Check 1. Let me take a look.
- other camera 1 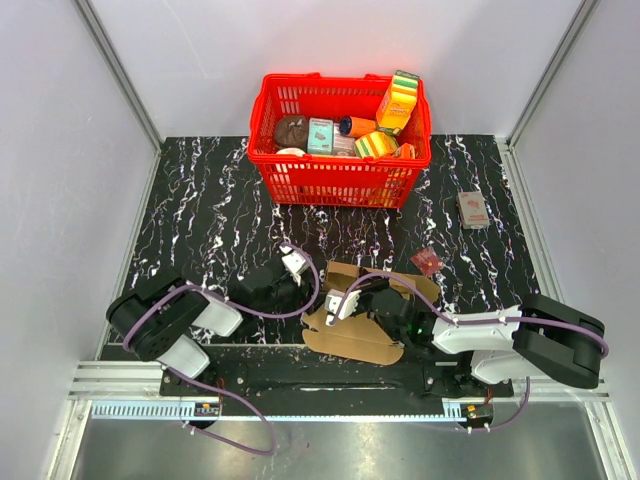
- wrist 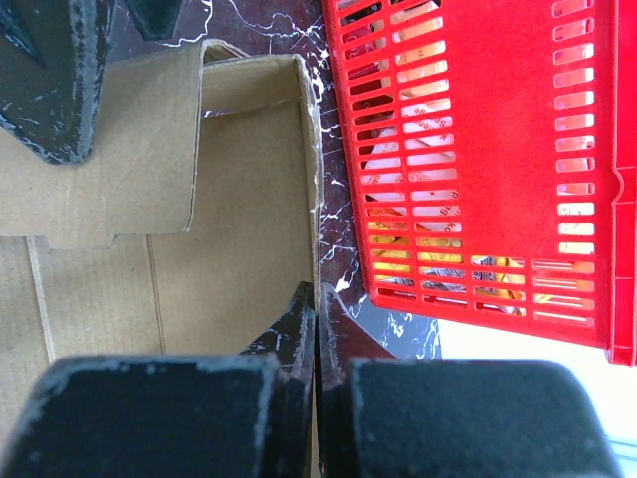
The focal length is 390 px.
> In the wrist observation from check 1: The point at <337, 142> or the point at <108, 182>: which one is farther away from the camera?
the point at <337, 142>
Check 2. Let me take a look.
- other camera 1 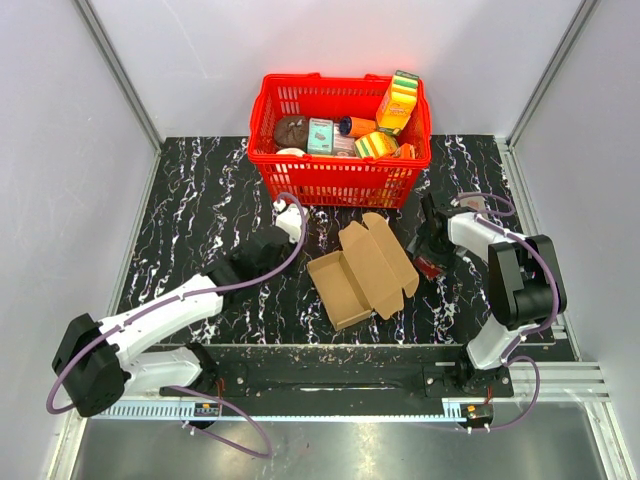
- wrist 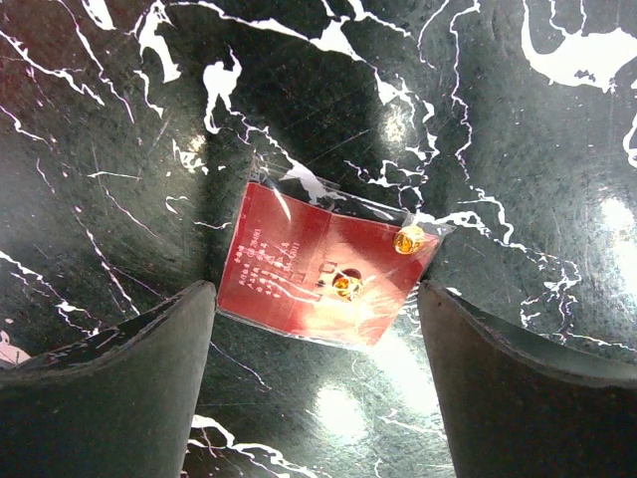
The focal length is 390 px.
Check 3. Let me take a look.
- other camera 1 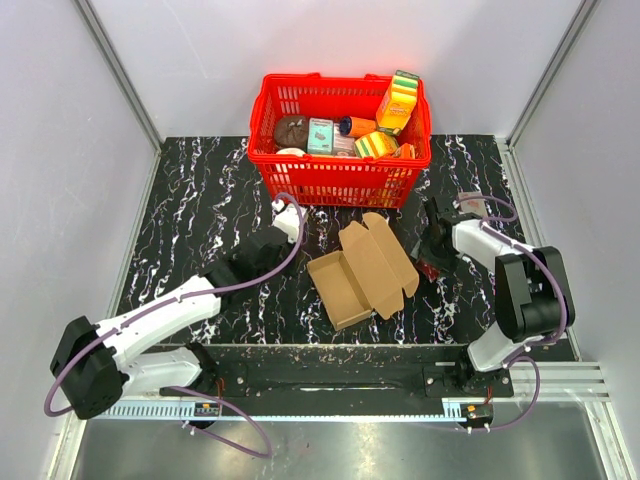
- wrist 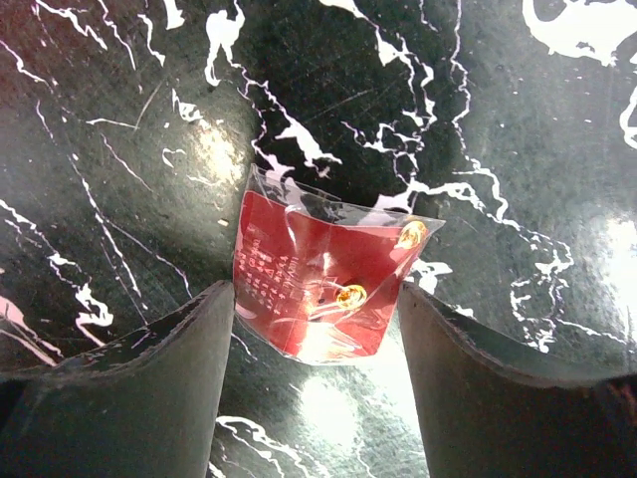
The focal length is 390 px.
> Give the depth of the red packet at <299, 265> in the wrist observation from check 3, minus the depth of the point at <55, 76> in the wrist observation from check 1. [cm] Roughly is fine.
4 centimetres
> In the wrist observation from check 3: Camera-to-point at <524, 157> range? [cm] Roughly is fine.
about 13 centimetres
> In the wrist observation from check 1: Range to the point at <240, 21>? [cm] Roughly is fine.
about 26 centimetres
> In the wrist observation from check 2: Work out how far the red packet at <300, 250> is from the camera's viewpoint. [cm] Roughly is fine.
about 14 centimetres
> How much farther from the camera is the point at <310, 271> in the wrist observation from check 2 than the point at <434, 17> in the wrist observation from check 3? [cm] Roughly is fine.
4 centimetres
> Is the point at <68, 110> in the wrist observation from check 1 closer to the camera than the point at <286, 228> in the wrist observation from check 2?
yes
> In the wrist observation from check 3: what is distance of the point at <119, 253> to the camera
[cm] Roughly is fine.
about 15 centimetres
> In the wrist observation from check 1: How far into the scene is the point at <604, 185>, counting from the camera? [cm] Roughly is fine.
about 27 centimetres
